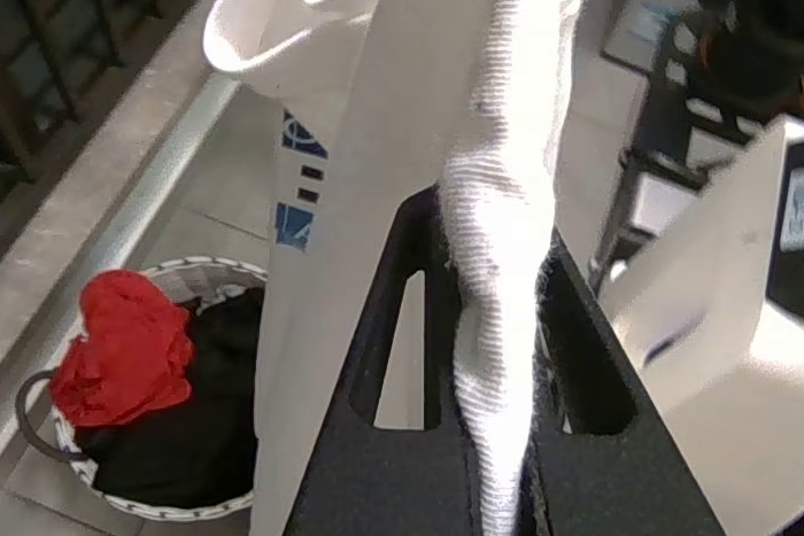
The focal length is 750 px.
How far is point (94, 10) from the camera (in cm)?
112.0
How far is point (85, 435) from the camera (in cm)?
94.3
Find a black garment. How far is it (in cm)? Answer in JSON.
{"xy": [175, 458], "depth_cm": 93.0}
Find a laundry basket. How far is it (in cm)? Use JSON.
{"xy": [195, 278], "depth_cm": 104.4}
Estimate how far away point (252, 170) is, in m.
1.466
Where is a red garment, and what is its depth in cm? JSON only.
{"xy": [118, 381], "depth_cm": 92.3}
